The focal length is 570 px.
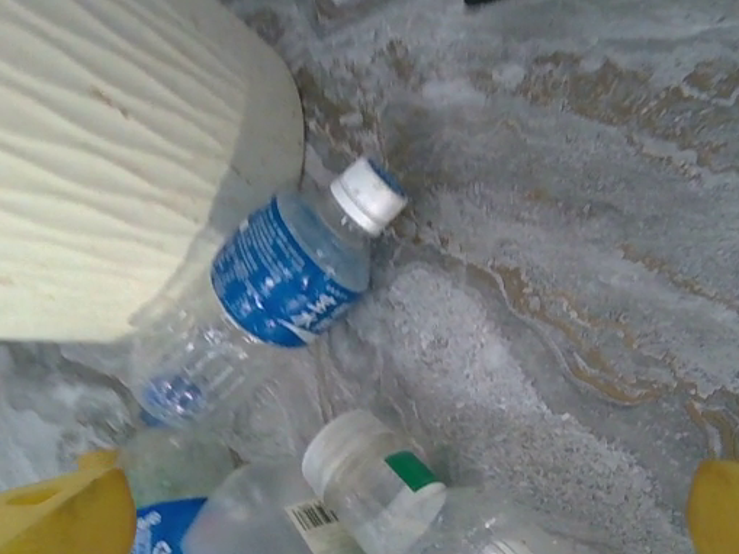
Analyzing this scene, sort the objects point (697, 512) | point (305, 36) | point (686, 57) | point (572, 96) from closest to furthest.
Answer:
point (697, 512)
point (686, 57)
point (572, 96)
point (305, 36)

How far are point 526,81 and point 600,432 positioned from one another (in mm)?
162

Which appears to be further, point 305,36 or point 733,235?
point 305,36

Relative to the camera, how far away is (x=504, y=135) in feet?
0.871

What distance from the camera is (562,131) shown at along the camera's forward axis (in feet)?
0.818

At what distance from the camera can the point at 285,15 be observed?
0.374m

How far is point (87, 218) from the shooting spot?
0.243 metres

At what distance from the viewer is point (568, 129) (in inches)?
9.75

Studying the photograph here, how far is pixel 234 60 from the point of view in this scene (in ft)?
0.904

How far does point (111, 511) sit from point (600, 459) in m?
0.181

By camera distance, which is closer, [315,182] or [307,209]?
[307,209]

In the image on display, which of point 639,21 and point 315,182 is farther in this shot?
point 315,182

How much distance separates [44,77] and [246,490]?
17.5 centimetres

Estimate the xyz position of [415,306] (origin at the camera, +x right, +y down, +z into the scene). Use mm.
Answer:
(23, 14, 274)

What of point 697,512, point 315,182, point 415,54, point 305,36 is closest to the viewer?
point 697,512

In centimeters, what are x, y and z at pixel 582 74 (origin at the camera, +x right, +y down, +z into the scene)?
(9.6, -9.1, 24.9)

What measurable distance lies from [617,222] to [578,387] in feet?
0.229

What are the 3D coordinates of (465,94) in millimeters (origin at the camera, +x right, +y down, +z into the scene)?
(48, -92, 282)

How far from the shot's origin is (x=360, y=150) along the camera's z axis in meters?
0.314

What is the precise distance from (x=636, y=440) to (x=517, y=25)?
0.653 ft

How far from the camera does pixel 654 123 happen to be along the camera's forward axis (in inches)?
8.93

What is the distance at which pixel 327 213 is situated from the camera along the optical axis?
0.840 ft

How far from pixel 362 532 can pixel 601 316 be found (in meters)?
0.126
